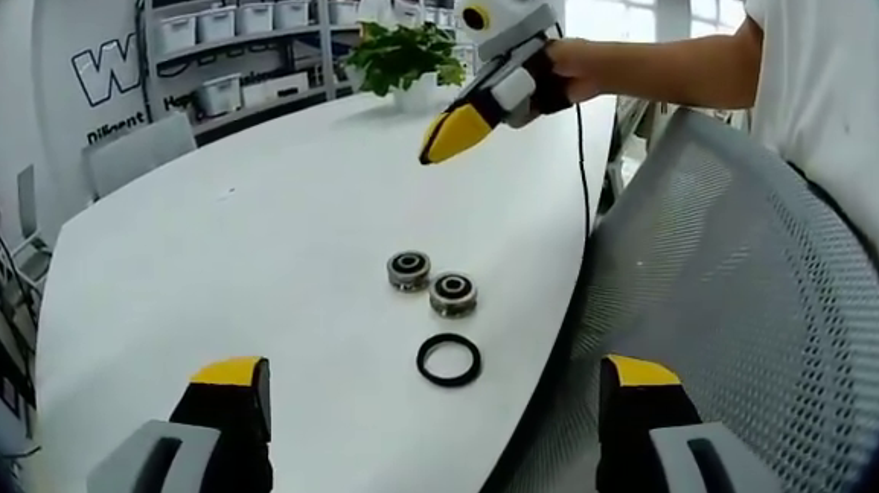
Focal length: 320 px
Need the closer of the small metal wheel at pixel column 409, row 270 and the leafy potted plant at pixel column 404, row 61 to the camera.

small metal wheel

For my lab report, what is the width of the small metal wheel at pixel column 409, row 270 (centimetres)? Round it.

4

